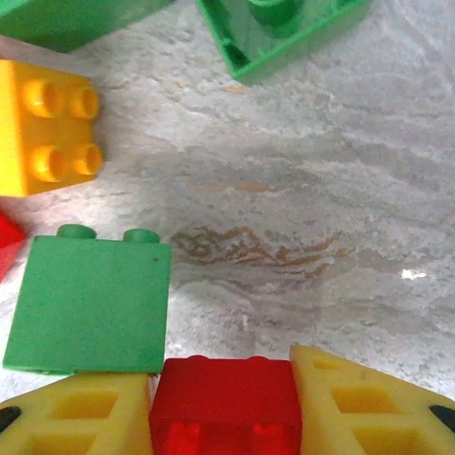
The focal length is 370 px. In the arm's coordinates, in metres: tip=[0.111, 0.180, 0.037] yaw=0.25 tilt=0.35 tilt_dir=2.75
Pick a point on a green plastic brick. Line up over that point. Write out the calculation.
Green plastic brick: pixel (92, 307)
Where the gripper would land: (225, 368)
Gap right in the image: about -0.023 m
Gap up in the image: about 0.023 m
Image right, in the arm's axes = (cos(yaw), sin(yaw)) = (cos(0.25), sin(0.25)) = (0.969, 0.247)
Image up, in the arm's axes = (-sin(yaw), cos(yaw)) = (-0.247, 0.969)
Move = gap right * image right + gap up * image up = -0.023 * (0.969, 0.247) + 0.023 * (-0.247, 0.969) = (-0.028, 0.017) m
Goal = tip + move = (0.111, 0.180) + (-0.028, 0.017) = (0.083, 0.197) m
Length of the move = sqrt((-0.028)^2 + 0.017^2) = 0.033 m
Lined up to begin with (within 0.02 m)? 0.033 >= 0.02, so no
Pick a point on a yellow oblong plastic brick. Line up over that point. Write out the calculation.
Yellow oblong plastic brick: pixel (4, 125)
Where the gripper would land: (225, 368)
Gap right in the image: about -0.051 m
Gap up in the image: about 0.060 m
Image right, in the arm's axes = (cos(yaw), sin(yaw)) = (cos(0.25), sin(0.25)) = (0.969, 0.247)
Image up, in the arm's axes = (-sin(yaw), cos(yaw)) = (-0.247, 0.969)
Move = gap right * image right + gap up * image up = -0.051 * (0.969, 0.247) + 0.060 * (-0.247, 0.969) = (-0.064, 0.046) m
Goal = tip + move = (0.111, 0.180) + (-0.064, 0.046) = (0.047, 0.226) m
Length of the move = sqrt((-0.064)^2 + 0.046^2) = 0.079 m
Lined up to begin with (within 0.02 m)? 0.079 >= 0.02, so no
